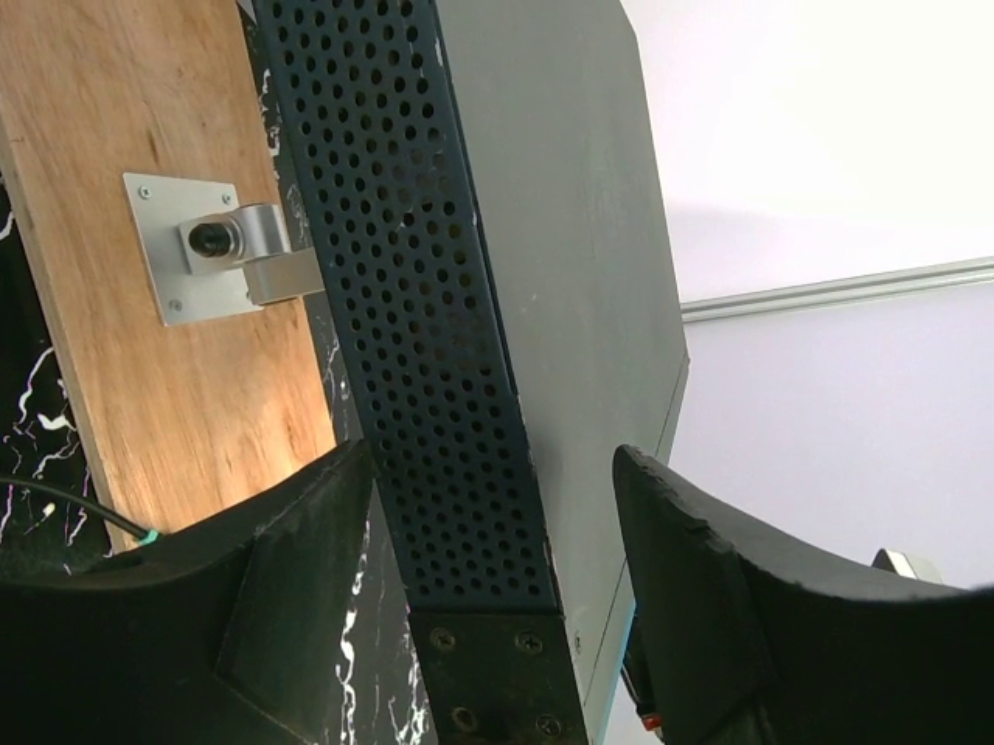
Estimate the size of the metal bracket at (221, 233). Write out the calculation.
Actual span ≈ 9.0 cm
Opposite edges: (145, 254), (281, 217)
Apparent span = √((281 − 145)² + (254 − 217)²) = 141 px
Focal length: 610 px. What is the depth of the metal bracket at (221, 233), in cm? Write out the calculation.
Distance = focal length × actual span ÷ apparent span = 610 × 9.0 ÷ 141 = 38.9 cm
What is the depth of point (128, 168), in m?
0.386
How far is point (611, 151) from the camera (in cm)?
29.6
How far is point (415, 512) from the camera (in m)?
0.149
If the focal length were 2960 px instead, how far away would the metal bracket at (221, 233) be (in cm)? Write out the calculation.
Distance = focal length × actual span ÷ apparent span = 2960 × 9.0 ÷ 141 = 188.9 cm
